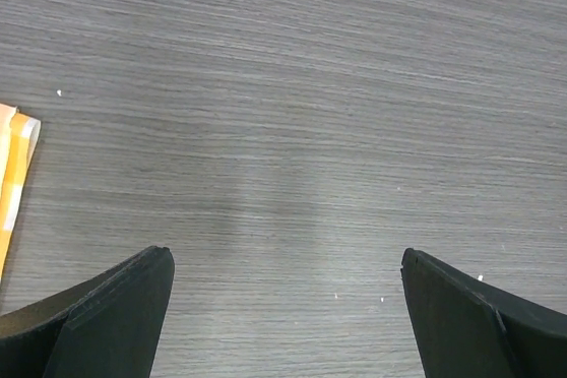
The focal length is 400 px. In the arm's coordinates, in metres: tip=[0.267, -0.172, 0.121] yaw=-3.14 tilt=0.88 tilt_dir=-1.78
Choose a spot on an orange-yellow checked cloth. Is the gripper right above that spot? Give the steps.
Orange-yellow checked cloth: at (4, 134)
Spot straight below the gripper: (247, 235)
Error right in the image ~ -0.131 m
Error up in the image ~ 0.057 m
Image right, in the arm's axes = (cos(yaw), sin(yaw)) = (cos(-3.14), sin(-3.14)) = (-1.000, -0.002)
Image up, in the arm's axes = (-sin(yaw), cos(yaw)) = (0.002, -1.000)
Move = error right * image right + error up * image up = -0.131 * (-1.000, -0.002) + 0.057 * (0.002, -1.000) = (0.131, -0.057) m
Goal = tip + move = (0.267, -0.172) + (0.131, -0.057) = (0.398, -0.229) m
Distance to move = sqrt(0.131**2 + (-0.057)**2) = 0.143 m
Lined up (within 0.02 m)? 0.143 >= 0.02, so no
